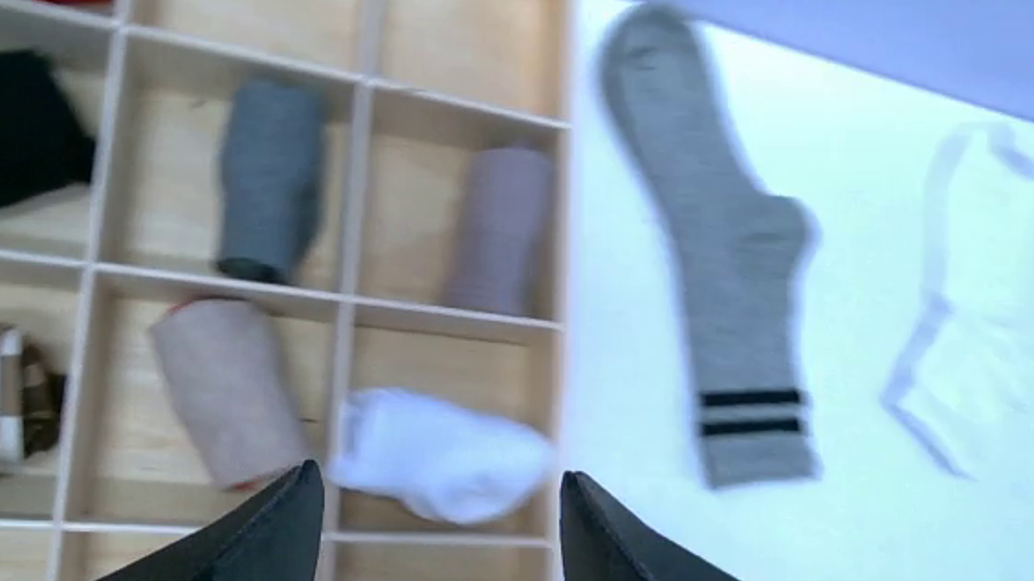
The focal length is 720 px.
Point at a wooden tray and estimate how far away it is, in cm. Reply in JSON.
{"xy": [431, 54], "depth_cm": 40.8}
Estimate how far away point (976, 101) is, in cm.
53.2
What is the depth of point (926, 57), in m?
0.485
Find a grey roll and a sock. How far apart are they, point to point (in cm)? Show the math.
Grey roll: pixel (274, 142), depth ≈ 33.2 cm
Sock: pixel (741, 237), depth ≈ 45.3 cm
Gap across the image ≈ 26.4 cm
Depth gap = 45.3 - 33.2 = 12.1 cm
Total distance = √(gap across the image² + depth gap²) = √(26.4² + 12.1²) = 29.0 cm
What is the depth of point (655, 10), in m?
0.443
